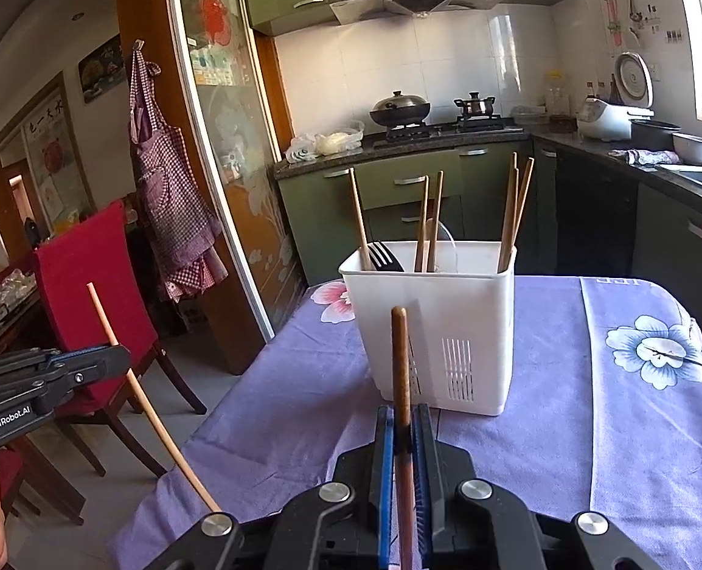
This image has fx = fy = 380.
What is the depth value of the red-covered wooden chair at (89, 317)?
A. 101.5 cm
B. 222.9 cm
A
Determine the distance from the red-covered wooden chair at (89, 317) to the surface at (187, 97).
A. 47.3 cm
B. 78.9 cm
B
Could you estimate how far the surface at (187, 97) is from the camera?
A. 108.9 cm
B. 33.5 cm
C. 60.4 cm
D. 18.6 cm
A
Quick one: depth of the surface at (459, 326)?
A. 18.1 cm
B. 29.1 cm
B
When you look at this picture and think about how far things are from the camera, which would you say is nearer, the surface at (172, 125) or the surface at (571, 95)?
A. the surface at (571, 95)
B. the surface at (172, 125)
B
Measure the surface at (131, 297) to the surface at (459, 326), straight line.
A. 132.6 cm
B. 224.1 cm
A
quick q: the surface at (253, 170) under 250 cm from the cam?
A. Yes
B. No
A
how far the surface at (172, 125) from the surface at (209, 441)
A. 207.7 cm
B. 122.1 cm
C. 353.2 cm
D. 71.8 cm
B
